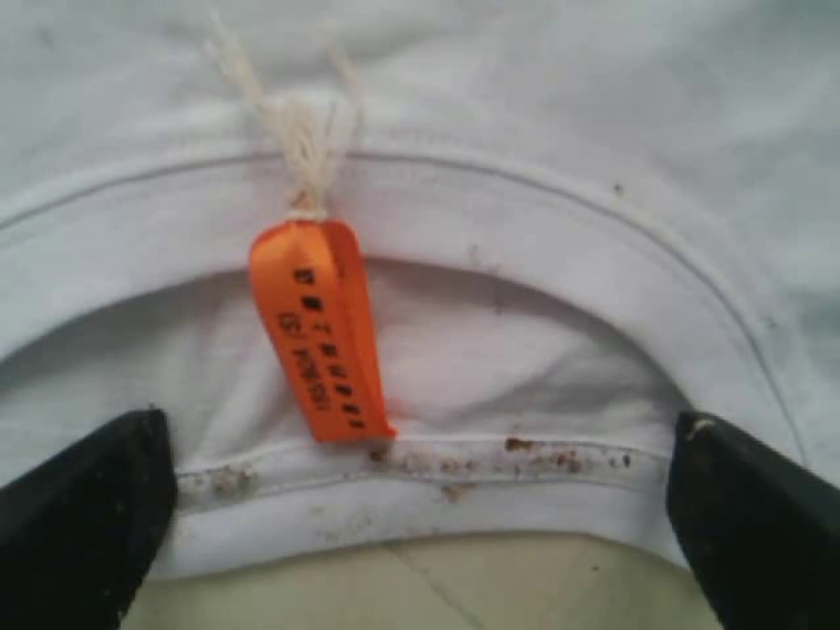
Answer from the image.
**Once the picture is given a quarter turn to the right, is the orange tag seen at (322, 330) positioned higher or lower than the collar seen at (525, 223)?**
higher

**Is it false or true that the orange tag seen at (322, 330) lies on the side of the collar seen at (525, 223) opposite the right?**
true

